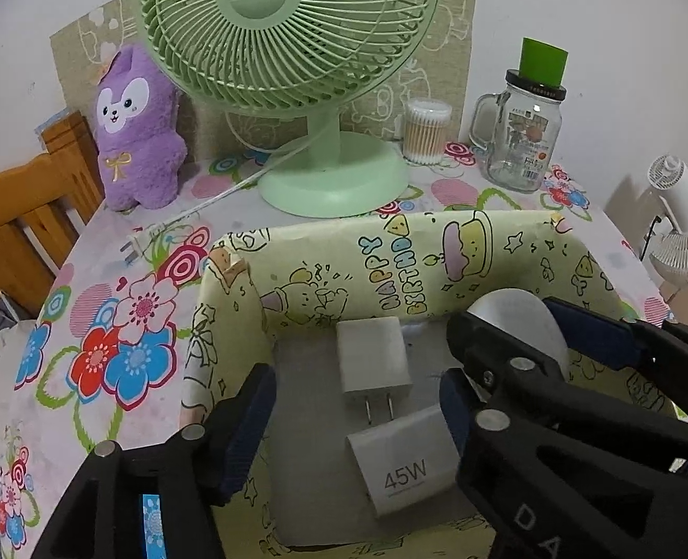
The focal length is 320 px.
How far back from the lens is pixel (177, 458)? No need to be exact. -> 0.06m
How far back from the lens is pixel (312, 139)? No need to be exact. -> 0.31m
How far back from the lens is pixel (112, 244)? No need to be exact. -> 0.31m
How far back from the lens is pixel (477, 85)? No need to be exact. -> 0.38m
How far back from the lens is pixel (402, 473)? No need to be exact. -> 0.13m
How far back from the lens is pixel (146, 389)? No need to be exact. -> 0.20m
